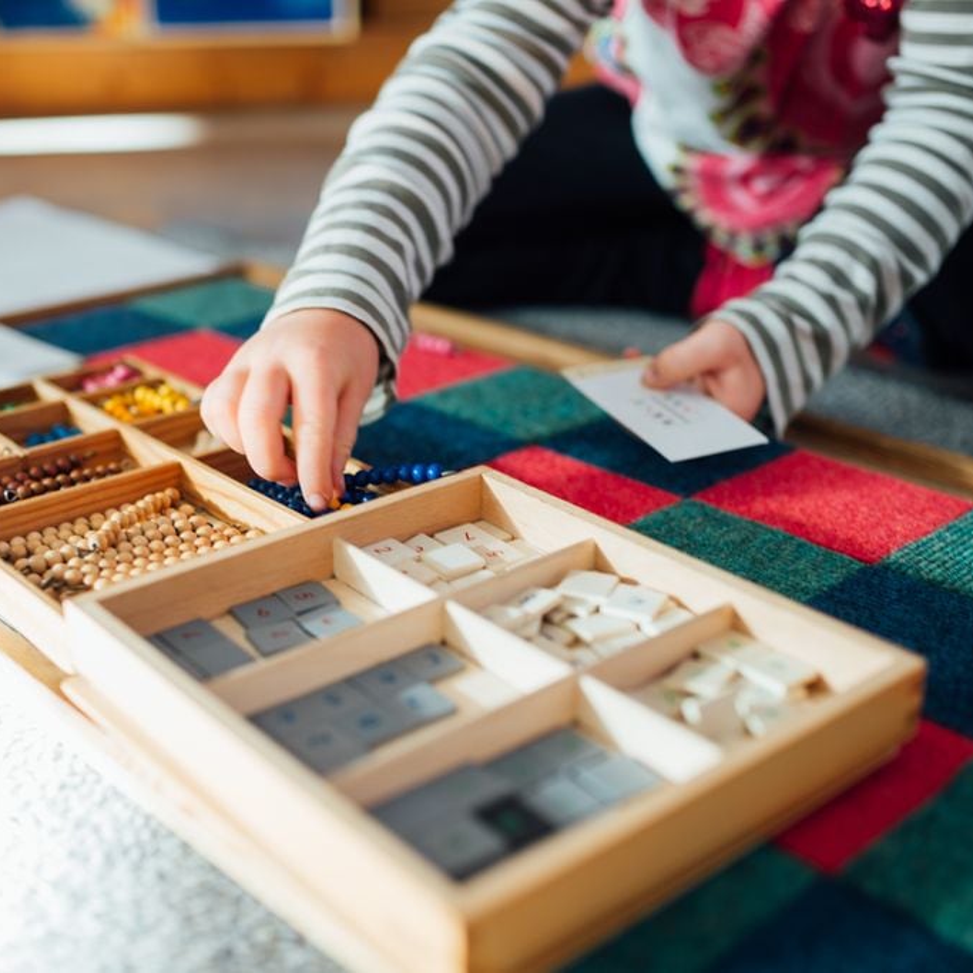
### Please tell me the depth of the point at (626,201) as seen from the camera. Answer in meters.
Maybe 1.003 meters.

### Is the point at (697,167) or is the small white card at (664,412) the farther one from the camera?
The point at (697,167) is farther.

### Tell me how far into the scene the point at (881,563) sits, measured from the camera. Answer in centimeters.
I'd estimate 65.4 centimeters.

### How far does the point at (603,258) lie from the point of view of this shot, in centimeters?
Close to 102.1 centimeters.

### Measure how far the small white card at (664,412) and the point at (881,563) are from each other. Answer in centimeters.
My estimate is 11.6 centimeters.

